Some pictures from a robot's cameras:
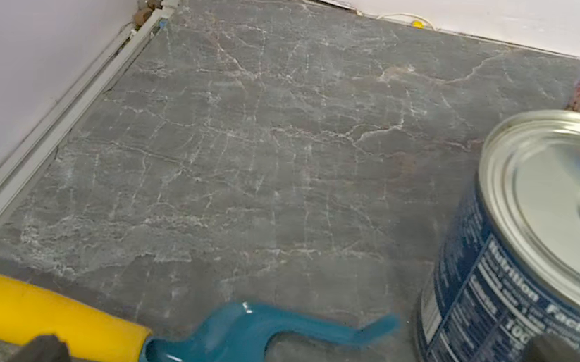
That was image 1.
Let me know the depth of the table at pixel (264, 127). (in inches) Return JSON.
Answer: {"value_in": 13.2}
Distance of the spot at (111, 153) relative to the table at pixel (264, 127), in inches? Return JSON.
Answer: {"value_in": 4.1}
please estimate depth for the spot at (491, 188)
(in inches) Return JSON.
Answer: {"value_in": 6.8}
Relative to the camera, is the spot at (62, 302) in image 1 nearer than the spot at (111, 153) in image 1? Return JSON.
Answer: {"value": true}
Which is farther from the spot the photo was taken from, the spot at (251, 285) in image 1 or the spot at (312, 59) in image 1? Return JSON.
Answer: {"value": "spot at (312, 59) in image 1"}
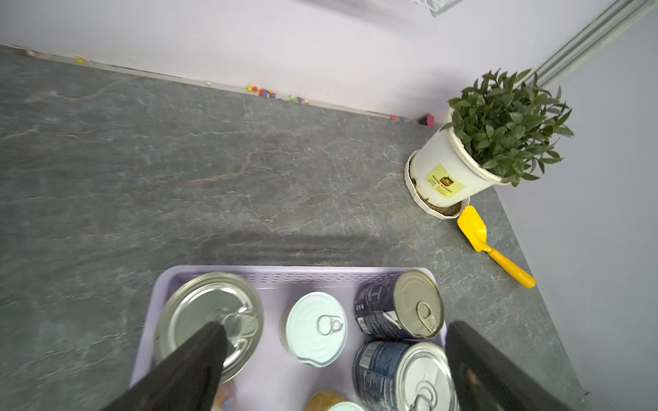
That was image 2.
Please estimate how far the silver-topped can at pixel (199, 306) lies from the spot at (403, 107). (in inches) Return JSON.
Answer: {"value_in": 23.1}
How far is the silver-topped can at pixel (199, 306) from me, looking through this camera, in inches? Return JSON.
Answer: {"value_in": 8.2}
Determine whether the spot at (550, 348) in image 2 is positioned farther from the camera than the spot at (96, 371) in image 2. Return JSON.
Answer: {"value": true}
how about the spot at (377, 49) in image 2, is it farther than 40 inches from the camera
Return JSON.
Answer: {"value": false}
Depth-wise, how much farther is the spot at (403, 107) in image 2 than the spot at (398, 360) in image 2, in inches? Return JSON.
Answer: {"value_in": 13.7}
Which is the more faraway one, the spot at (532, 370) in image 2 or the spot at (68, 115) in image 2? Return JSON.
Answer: {"value": "spot at (532, 370) in image 2"}
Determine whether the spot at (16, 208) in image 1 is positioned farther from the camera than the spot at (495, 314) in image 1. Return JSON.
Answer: {"value": true}
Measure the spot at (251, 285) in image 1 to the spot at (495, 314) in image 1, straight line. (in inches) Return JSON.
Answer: {"value_in": 5.1}
